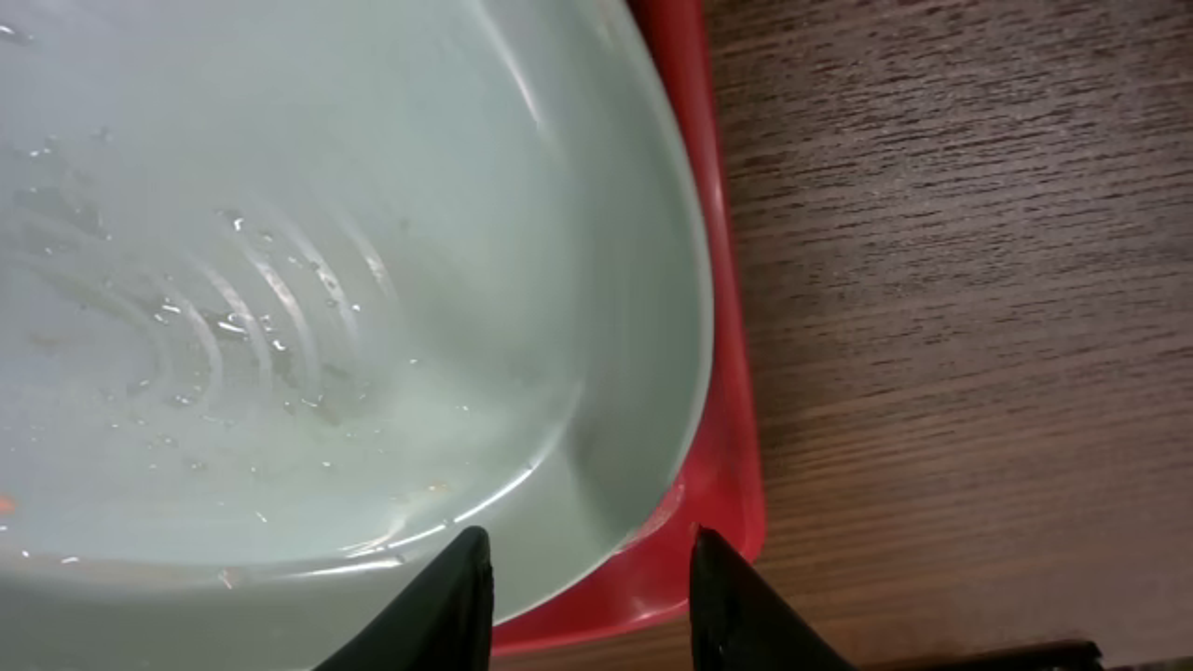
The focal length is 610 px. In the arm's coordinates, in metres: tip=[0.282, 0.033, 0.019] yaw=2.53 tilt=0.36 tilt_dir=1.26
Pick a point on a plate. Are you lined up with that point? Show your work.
Plate: at (280, 261)
Where the gripper would land: (578, 443)
Error right in the picture: about -0.042 m
Error up in the picture: about 0.038 m
Picture right, in the arm's axes = (cos(yaw), sin(yaw)) = (cos(2.53), sin(2.53)) = (-0.819, 0.574)
Picture up, in the arm's axes = (-sin(yaw), cos(yaw)) = (-0.574, -0.819)
Move = error right * picture right + error up * picture up = -0.042 * (-0.819, 0.574) + 0.038 * (-0.574, -0.819) = (0.013, -0.055) m
Goal = tip + move = (0.282, 0.033) + (0.013, -0.055) = (0.295, -0.022) m
Distance to move = sqrt(0.013^2 + (-0.055)^2) = 0.057 m
Lined up (within 0.02 m)? 0.057 >= 0.02, so no
